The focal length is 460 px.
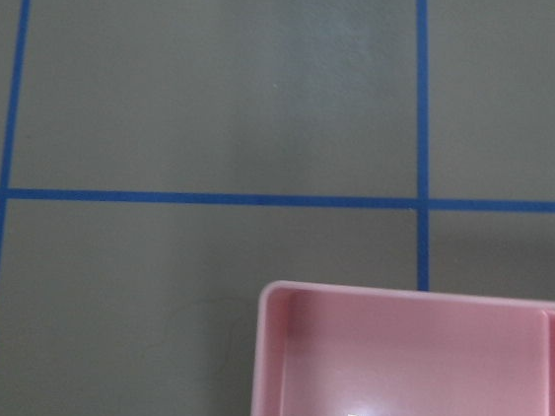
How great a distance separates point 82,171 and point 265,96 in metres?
0.193

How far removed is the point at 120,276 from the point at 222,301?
0.328 feet

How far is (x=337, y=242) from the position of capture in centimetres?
41.5

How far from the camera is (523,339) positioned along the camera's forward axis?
38.5cm

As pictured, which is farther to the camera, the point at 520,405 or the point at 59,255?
the point at 59,255

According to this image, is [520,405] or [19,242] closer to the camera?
[520,405]

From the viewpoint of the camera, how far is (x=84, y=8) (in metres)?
0.469

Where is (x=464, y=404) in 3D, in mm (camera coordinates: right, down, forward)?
(158, 166, 383)

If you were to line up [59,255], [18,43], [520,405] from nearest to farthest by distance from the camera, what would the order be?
[520,405]
[59,255]
[18,43]

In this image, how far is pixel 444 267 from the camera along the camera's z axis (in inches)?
15.80

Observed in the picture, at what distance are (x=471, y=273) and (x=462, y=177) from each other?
86mm

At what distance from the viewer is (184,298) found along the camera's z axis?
425 millimetres

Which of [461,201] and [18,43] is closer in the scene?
[461,201]

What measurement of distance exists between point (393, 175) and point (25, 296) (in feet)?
1.203

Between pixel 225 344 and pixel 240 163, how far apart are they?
16.7cm

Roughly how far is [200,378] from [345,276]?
6.28 inches

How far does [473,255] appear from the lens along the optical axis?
0.400 metres

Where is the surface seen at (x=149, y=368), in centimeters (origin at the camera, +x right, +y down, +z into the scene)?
(-11.7, 14.6, 42.2)

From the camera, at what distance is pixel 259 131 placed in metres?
0.434

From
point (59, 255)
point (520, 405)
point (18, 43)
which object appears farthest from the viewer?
point (18, 43)

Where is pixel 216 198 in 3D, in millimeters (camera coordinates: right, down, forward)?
(-58, -9, 432)

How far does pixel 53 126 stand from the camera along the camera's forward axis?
1.503 feet

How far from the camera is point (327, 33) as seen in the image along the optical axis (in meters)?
0.437
